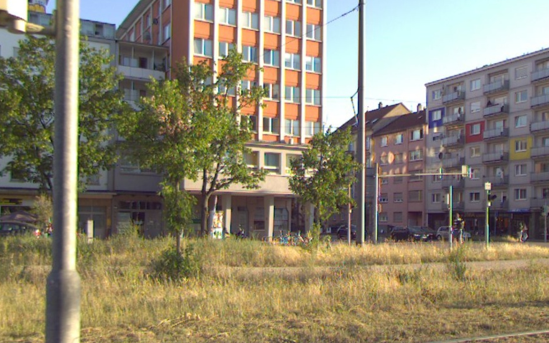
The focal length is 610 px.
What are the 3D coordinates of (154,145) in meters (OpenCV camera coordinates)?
(-2.85, -0.56, 14.84)

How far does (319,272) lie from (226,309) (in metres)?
6.26

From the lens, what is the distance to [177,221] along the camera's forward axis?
48.3 ft

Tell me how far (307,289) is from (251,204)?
46.2 meters

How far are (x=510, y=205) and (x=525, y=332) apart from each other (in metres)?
69.3

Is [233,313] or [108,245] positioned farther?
[108,245]

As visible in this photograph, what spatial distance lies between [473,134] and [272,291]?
71398 millimetres

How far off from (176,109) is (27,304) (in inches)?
238

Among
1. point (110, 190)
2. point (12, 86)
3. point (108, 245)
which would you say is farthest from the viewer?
point (110, 190)

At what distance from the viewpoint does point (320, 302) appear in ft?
33.1

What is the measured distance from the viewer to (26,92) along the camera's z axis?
41.9 meters

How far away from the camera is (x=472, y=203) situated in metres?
78.4

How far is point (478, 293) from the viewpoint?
12147 millimetres

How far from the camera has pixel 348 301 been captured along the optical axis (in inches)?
402

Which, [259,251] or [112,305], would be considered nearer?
[112,305]

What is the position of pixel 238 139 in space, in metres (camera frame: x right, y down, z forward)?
(-2.51, -2.11, 43.70)

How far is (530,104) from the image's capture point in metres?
70.5

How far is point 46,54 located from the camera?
9.80 ft

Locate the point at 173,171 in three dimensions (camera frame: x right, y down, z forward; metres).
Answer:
(-2.35, 0.01, 14.54)

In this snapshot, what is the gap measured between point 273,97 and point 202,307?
147ft

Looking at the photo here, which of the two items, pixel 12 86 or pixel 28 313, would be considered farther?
pixel 12 86

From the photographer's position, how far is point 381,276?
1386cm

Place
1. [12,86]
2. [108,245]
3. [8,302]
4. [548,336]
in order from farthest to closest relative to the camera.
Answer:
[12,86] → [108,245] → [8,302] → [548,336]
